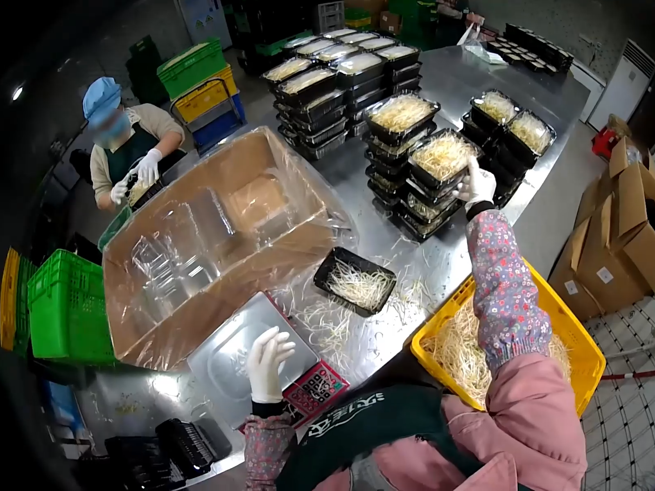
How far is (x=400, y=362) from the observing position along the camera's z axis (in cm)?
75.3

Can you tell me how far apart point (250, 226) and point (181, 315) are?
36.8 centimetres

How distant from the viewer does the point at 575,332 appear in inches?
17.79

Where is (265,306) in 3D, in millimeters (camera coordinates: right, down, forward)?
(-150, 144, 577)

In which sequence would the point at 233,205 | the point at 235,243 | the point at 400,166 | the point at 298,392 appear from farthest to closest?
the point at 233,205 → the point at 235,243 → the point at 400,166 → the point at 298,392

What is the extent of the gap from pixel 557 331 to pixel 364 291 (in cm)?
65.6

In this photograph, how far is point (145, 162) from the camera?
740 mm

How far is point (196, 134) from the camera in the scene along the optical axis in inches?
82.78

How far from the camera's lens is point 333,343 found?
0.61 m

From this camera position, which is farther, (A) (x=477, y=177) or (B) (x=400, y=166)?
(B) (x=400, y=166)

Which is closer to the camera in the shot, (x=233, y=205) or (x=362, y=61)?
(x=362, y=61)

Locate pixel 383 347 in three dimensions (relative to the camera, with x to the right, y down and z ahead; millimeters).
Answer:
(136, 258, 587)

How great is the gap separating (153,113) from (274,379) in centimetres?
117.4

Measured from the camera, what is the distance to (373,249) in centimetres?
71.0

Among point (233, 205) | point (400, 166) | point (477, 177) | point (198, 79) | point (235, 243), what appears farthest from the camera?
point (198, 79)

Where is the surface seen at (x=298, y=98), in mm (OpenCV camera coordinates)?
(-99, -431, 649)

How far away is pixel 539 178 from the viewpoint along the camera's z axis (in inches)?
28.94

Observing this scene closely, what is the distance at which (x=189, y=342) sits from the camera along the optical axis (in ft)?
1.95

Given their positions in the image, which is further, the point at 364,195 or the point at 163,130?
the point at 163,130

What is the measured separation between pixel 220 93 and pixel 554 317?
2672mm

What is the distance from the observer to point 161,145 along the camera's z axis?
86.4cm

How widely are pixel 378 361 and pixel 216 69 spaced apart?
2.44 meters

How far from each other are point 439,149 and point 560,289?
162.9cm
